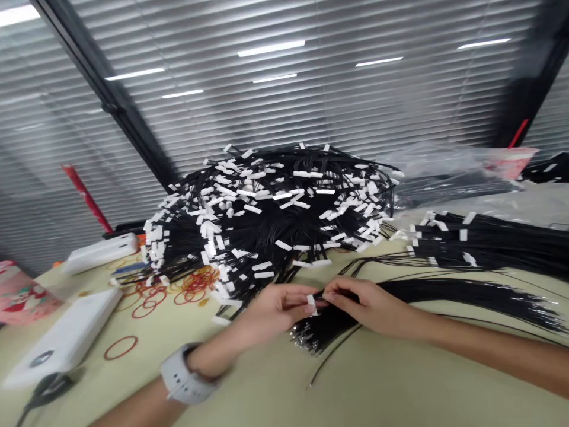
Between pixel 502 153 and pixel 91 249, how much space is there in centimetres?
113.4

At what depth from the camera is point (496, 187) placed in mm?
418

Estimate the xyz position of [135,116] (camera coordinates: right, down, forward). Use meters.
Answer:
(-0.402, -0.348, 0.510)

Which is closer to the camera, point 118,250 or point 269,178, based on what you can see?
point 269,178

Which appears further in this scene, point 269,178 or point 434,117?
point 434,117

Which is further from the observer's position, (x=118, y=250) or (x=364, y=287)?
(x=118, y=250)

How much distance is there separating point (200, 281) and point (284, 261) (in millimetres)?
177

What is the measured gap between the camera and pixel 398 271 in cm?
30.4

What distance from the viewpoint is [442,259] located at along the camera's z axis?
0.309 m

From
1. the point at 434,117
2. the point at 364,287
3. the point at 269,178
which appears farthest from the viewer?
the point at 434,117

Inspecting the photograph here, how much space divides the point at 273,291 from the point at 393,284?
188 millimetres

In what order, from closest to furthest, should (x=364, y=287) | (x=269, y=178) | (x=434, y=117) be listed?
1. (x=364, y=287)
2. (x=269, y=178)
3. (x=434, y=117)

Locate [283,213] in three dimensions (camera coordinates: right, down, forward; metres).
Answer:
(-0.003, -0.001, 0.369)

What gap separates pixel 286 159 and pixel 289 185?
0.083 meters

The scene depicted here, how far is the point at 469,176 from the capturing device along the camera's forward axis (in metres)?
0.460

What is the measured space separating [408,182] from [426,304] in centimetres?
39.1

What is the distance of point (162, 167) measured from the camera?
1.866ft

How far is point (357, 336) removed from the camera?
23.0cm

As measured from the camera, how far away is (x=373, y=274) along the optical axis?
30.9 centimetres

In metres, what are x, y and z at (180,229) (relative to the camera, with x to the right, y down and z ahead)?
(-0.250, 0.049, 0.454)

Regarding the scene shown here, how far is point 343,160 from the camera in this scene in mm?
384

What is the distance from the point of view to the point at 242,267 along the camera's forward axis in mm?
309

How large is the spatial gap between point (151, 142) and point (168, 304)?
1.810 ft
